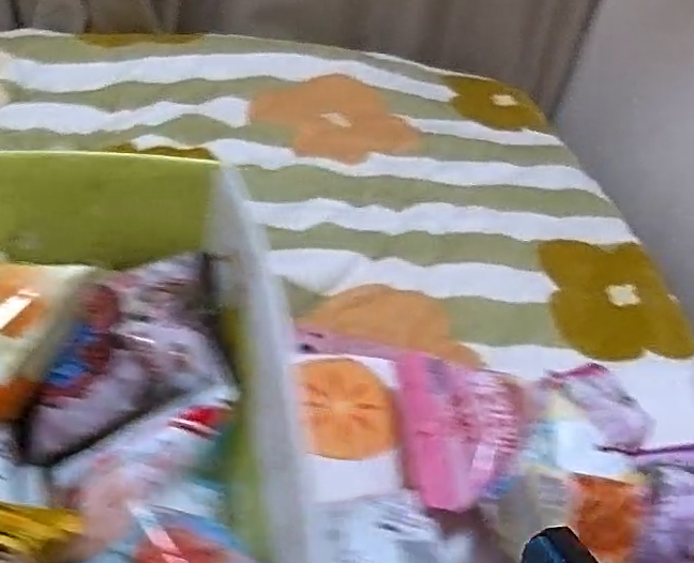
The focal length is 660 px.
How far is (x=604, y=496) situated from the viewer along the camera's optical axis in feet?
1.034

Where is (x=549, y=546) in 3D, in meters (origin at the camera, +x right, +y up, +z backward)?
(0.037, -0.045, -0.105)

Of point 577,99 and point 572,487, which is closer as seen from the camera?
point 572,487

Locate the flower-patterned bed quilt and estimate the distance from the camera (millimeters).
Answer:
[416,163], 1075 millimeters

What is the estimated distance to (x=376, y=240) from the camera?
0.893 m

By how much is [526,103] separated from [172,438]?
1.267 m

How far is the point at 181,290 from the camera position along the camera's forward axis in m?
0.366

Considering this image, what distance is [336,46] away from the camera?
4.411 feet

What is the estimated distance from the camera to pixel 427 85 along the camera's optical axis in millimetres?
1305

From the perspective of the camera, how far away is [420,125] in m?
1.166

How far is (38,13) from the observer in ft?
3.597

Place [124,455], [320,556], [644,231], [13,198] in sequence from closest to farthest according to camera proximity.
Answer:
[320,556] < [124,455] < [13,198] < [644,231]

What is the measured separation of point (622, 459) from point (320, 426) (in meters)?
0.191

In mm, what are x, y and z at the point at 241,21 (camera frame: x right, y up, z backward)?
(-209, 559, -1325)

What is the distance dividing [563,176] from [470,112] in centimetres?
22.8

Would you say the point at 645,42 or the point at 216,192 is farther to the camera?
the point at 645,42

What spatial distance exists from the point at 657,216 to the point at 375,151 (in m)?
0.581

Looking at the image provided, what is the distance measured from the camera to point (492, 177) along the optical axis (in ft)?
3.607
